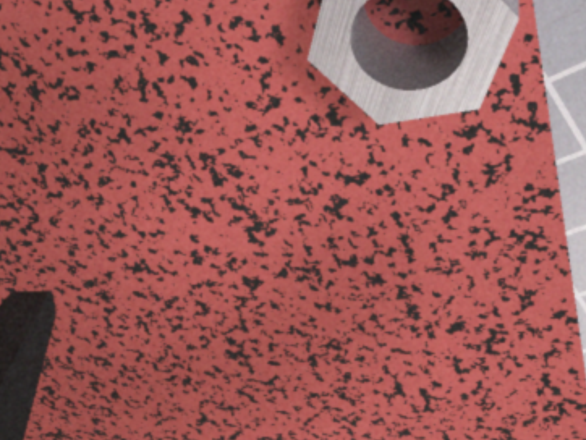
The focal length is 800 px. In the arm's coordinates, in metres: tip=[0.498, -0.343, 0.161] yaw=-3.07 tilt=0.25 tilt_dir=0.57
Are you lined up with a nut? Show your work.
Nut: pixel (395, 65)
Where the gripper would land: (411, 12)
Offset right in the picture ≈ -0.002 m
Offset up in the picture ≈ -0.008 m
Picture right, in the arm's axes = (cos(yaw), sin(yaw)) = (cos(-3.07), sin(-3.07)) = (-0.997, -0.072)
Picture up, in the arm's axes = (-sin(yaw), cos(yaw)) = (0.072, -0.997)
Move = offset right · picture right + offset up · picture up = -0.002 · (-0.997, -0.072) + (-0.008) · (0.072, -0.997) = (0.001, 0.008) m
Goal = tip + move = (0.498, -0.343) + (0.001, 0.008) = (0.499, -0.335) m
Length of the move = √(0.001² + 0.008²) = 0.008 m
Lined up (within 0.02 m)? 0.008 < 0.02, so yes
